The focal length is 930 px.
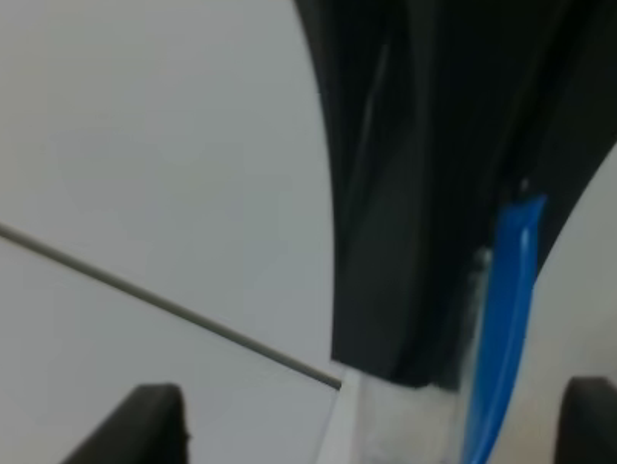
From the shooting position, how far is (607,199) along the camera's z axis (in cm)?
43.4

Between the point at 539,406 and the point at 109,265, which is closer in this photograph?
the point at 539,406

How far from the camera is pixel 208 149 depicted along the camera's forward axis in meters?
0.532

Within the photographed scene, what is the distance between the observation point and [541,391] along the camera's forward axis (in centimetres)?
40.3

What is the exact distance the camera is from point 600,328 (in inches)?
15.37

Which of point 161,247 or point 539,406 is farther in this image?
point 161,247

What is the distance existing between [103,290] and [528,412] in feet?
0.803

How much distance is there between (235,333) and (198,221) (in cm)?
6.9

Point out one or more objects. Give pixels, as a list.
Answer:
- blue strip (502, 310)

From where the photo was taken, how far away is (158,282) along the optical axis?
1.738ft

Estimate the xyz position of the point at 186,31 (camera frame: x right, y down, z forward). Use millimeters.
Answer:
(-68, -112, 520)

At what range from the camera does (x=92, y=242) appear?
0.519m

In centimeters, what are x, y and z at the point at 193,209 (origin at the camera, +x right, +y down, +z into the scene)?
(-6.5, -1.3, 53.3)

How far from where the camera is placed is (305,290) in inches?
21.96

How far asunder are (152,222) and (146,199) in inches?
0.53

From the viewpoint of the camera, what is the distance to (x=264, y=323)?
548 mm

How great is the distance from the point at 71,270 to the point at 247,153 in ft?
0.384
